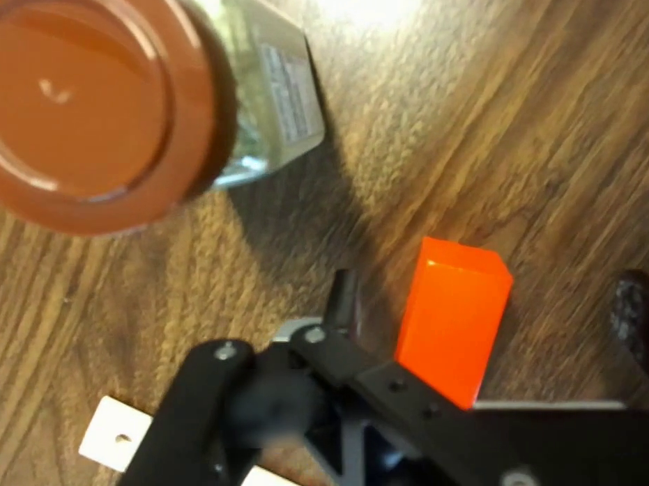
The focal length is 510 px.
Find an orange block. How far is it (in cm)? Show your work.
Position in the image: (461, 285)
Opposite edges: (406, 311), (496, 334)
Size in the image = √((496 - 406)² + (334 - 311)²) = 93 px
Actual size ≈ 3.0 cm
Depth = focal length · actual size / size in the image = 510 · 3.0 / 93 = 16.5 cm
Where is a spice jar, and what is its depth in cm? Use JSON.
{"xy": [130, 98], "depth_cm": 7.5}
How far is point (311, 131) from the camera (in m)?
0.15
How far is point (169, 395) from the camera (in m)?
0.10
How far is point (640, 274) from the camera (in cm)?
15.1
